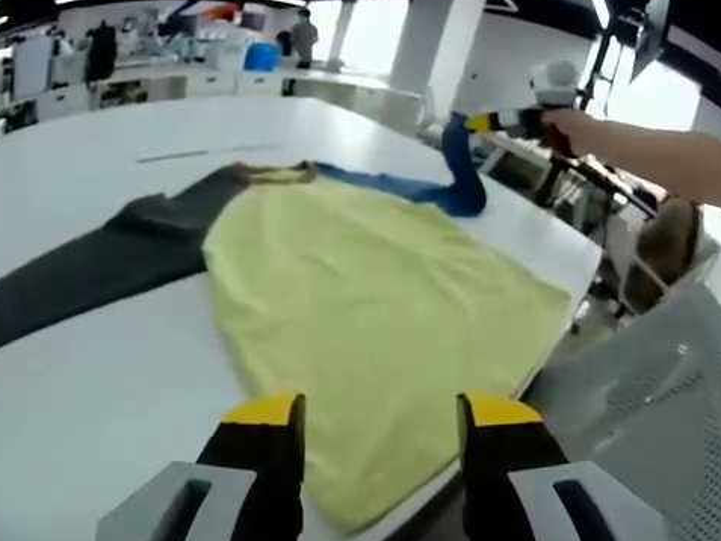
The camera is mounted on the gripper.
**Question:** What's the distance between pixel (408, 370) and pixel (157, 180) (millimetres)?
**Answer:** My estimate is 407 millimetres.

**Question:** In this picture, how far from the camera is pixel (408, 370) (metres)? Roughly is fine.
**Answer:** Somewhere near 0.23 metres.

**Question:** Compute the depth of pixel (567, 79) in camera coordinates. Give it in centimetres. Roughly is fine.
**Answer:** 32 centimetres from the camera.

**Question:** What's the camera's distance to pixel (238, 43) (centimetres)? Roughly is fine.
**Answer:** About 188 centimetres.

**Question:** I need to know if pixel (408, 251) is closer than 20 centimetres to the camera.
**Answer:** no

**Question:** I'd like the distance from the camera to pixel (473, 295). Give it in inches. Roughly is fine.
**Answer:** Estimated at 12 inches.

